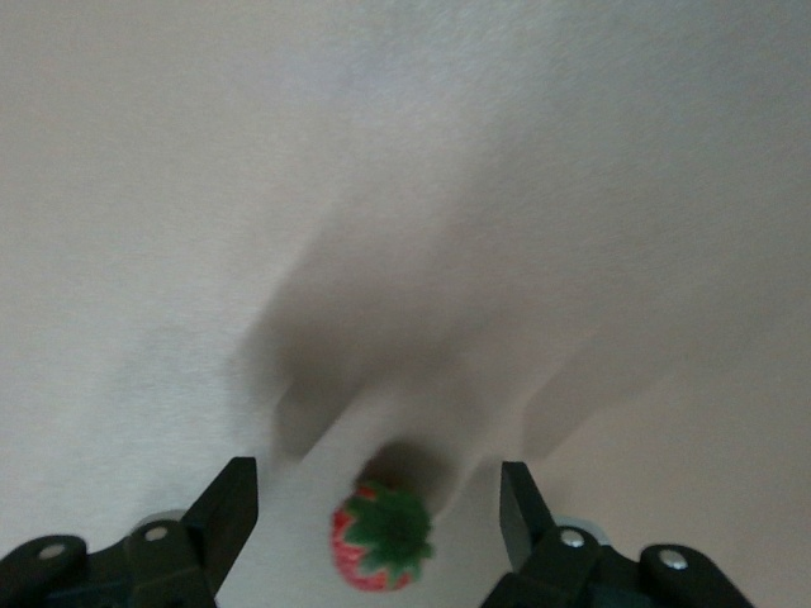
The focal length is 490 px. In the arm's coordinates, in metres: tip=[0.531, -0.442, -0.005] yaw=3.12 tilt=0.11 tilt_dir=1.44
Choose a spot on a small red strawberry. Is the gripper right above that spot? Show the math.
Small red strawberry: pixel (382, 525)
Where the gripper would land: (378, 495)
Error right in the image ≈ 0.002 m
Error up in the image ≈ -0.001 m
Image right, in the arm's axes = (cos(yaw), sin(yaw)) = (cos(3.12), sin(3.12)) = (-1.000, 0.022)
Image up, in the arm's axes = (-sin(yaw), cos(yaw)) = (-0.022, -1.000)
Move = error right × image right + error up × image up = 0.002 × (-1.000, 0.022) + (-0.001) × (-0.022, -1.000) = (-0.002, 0.001) m
Target = tip + move = (0.531, -0.442) + (-0.002, 0.001) = (0.529, -0.441) m
Distance to move = √((-0.002)² + 0.001²) = 0.002 m
Lined up (within 0.02 m)? 0.002 < 0.02, so yes
